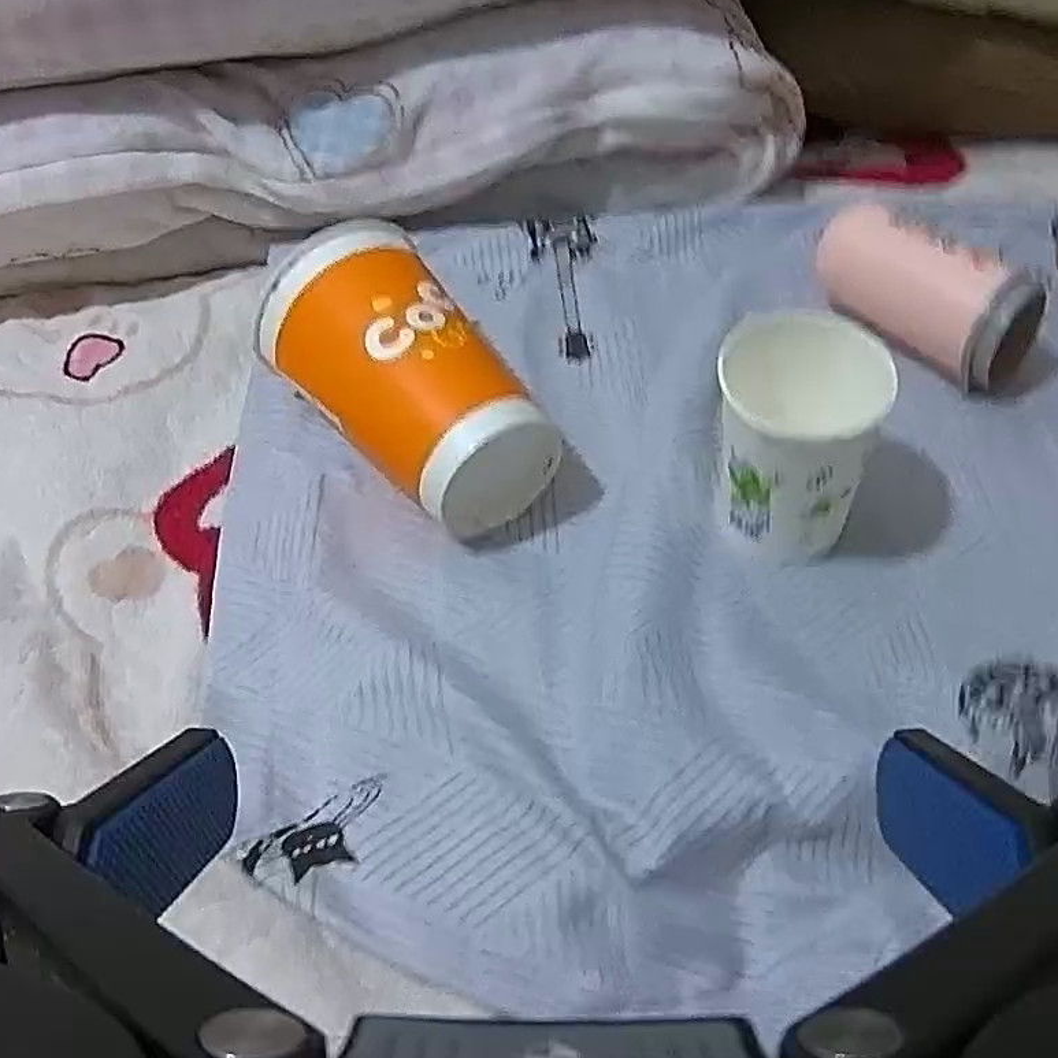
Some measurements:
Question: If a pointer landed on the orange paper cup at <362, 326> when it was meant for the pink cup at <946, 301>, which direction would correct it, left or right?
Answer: right

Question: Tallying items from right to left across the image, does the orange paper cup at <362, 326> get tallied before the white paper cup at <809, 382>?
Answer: no

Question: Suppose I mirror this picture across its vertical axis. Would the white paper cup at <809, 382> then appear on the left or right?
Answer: left

